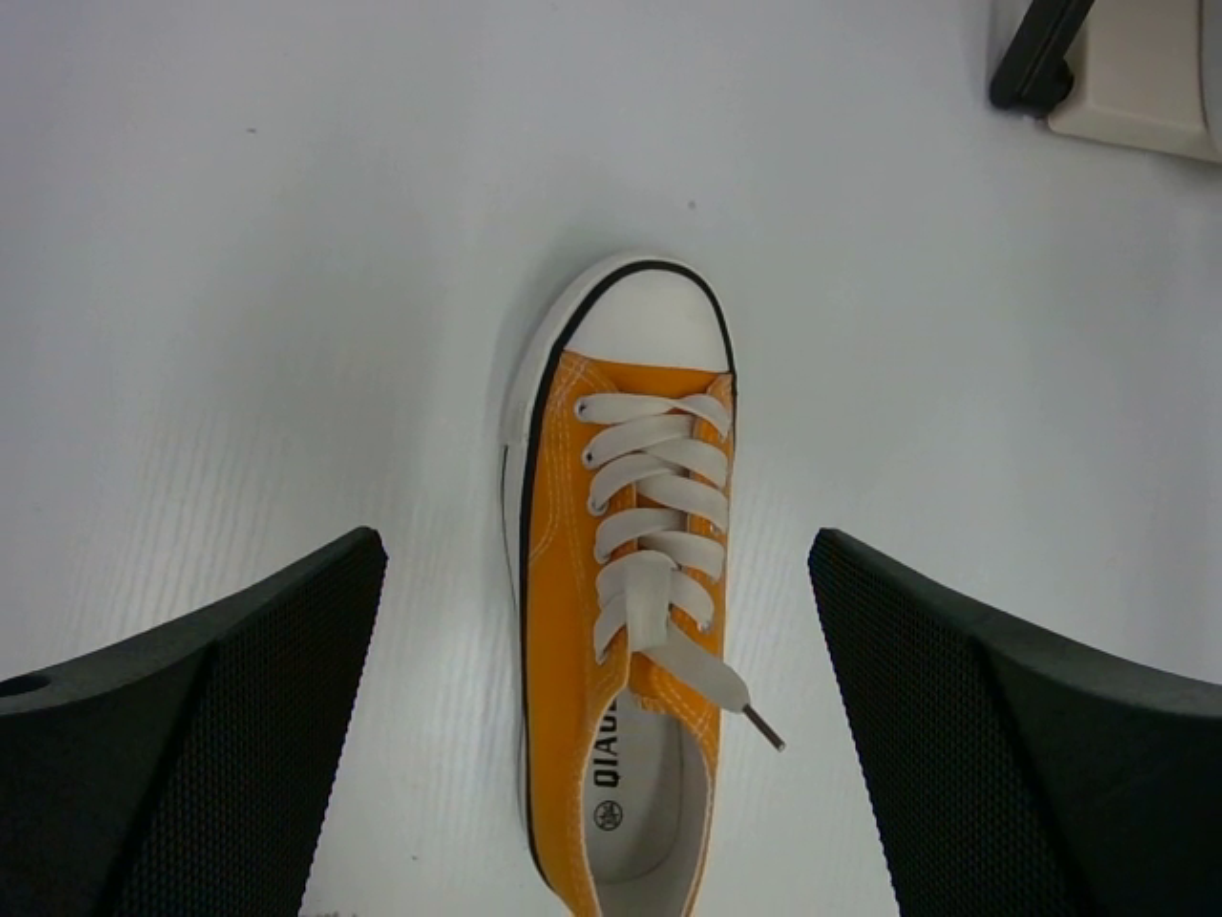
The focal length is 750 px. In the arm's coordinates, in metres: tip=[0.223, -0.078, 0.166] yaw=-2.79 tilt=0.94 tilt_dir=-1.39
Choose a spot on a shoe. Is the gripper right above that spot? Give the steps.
Shoe: at (621, 396)
Spot straight below the gripper: (520, 526)
Error right in the picture ~ 0.033 m
Error up in the picture ~ 0.046 m
Picture right, in the arm's axes = (cos(yaw), sin(yaw)) = (cos(-2.79), sin(-2.79)) = (-0.939, -0.344)
Picture up, in the arm's axes = (-sin(yaw), cos(yaw)) = (0.344, -0.939)
Move = error right * picture right + error up * picture up = 0.033 * (-0.939, -0.344) + 0.046 * (0.344, -0.939) = (-0.015, -0.055) m
Goal = tip + move = (0.223, -0.078) + (-0.015, -0.055) = (0.208, -0.133) m
Length of the move = sqrt((-0.015)**2 + (-0.055)**2) = 0.057 m
Lined up (within 0.02 m)? 0.057 >= 0.02, so no
